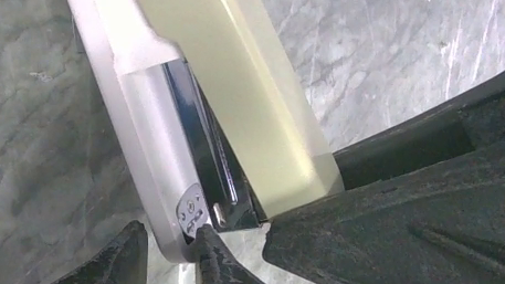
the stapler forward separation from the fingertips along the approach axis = 2.3 cm
